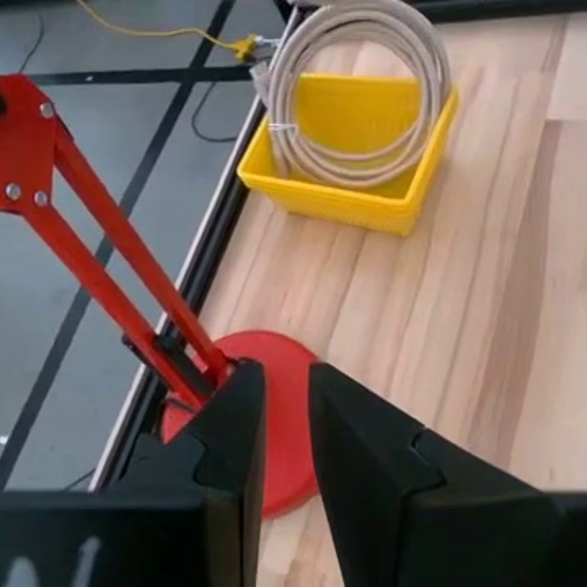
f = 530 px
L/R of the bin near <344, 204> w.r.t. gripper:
Right
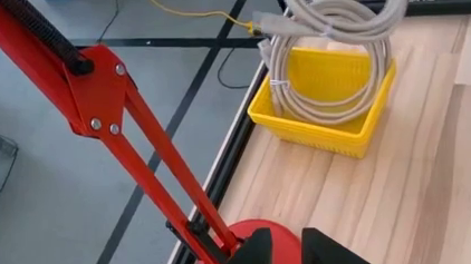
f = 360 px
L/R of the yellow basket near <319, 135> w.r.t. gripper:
Right
